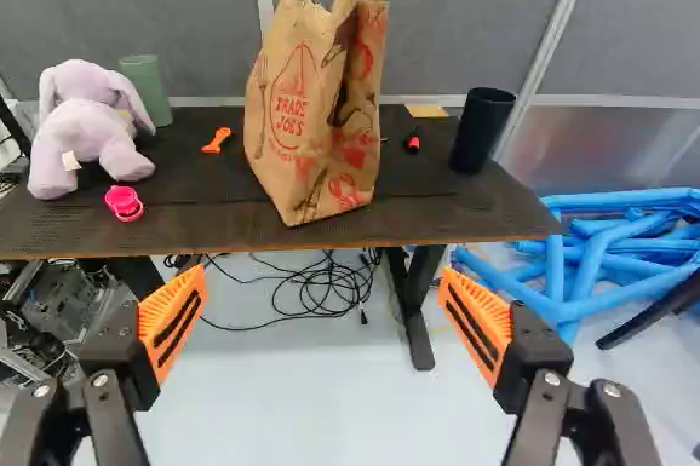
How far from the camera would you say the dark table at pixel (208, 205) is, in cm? The dark table at pixel (208, 205) is at a depth of 56.7cm.
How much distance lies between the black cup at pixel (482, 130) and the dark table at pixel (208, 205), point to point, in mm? Going straight from the black cup at pixel (482, 130) to the dark table at pixel (208, 205) covers 569mm.
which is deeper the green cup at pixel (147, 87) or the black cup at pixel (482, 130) When the green cup at pixel (147, 87) and the black cup at pixel (482, 130) are compared by camera distance, the farther is the green cup.
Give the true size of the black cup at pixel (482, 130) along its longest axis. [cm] Tip to tip, the black cup at pixel (482, 130) measures about 18.0cm.
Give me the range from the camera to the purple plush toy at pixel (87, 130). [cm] The z-distance from the camera to the purple plush toy at pixel (87, 130) is 54.4cm.
